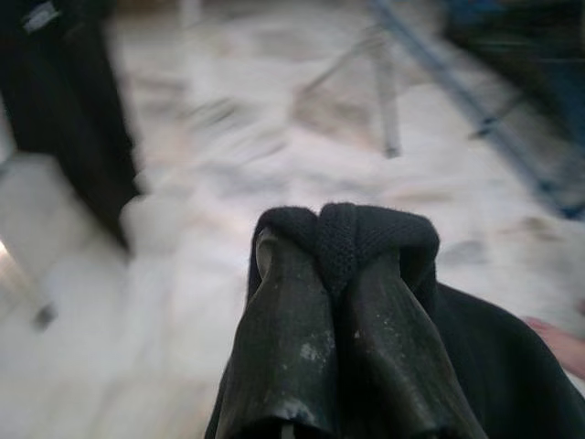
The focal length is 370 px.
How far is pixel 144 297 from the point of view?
857 millimetres

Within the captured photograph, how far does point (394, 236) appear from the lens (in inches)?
3.02

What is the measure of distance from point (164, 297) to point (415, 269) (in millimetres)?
863

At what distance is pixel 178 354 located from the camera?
80.4cm

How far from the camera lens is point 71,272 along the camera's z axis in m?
0.868

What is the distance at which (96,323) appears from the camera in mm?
815

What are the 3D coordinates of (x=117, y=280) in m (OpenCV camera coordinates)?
(-0.427, 0.146, 0.871)

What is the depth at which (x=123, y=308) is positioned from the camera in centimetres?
83.7

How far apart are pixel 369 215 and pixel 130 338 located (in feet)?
2.836

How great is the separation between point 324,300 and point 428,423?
1.08 inches

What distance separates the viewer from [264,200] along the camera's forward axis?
1.084 meters

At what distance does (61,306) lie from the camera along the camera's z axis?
0.823 metres

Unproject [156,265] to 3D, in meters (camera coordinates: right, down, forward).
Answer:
(-0.343, 0.114, 0.905)

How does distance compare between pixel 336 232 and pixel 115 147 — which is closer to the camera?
pixel 336 232

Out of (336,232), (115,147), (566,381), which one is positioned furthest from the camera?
(115,147)

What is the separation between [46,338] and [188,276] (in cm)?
32.9

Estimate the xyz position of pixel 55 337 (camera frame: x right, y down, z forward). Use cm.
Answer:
(-52.9, 26.1, 79.3)

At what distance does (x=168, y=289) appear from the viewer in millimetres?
876

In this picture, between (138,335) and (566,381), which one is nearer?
(566,381)

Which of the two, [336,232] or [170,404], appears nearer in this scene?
[336,232]

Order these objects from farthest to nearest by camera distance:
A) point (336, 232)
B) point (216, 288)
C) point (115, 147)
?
point (216, 288) → point (115, 147) → point (336, 232)

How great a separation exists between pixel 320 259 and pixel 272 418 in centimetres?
3.0
